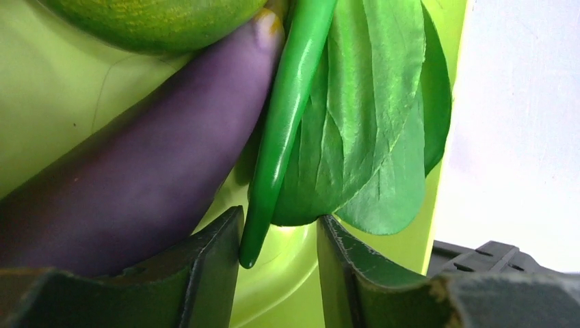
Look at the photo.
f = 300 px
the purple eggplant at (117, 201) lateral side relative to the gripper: left
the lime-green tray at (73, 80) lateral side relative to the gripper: left
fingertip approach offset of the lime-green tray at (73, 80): 1.0 cm
